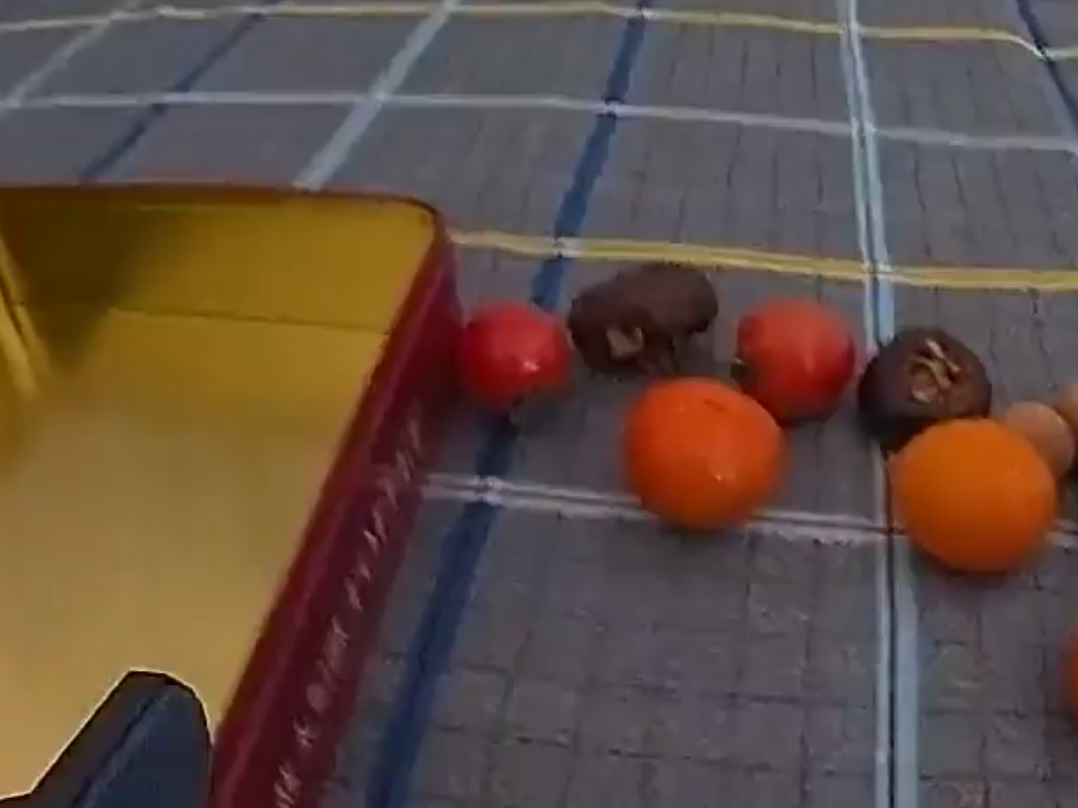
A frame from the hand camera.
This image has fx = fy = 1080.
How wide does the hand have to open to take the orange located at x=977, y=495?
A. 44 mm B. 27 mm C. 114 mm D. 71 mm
A
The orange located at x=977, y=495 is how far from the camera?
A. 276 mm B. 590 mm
A
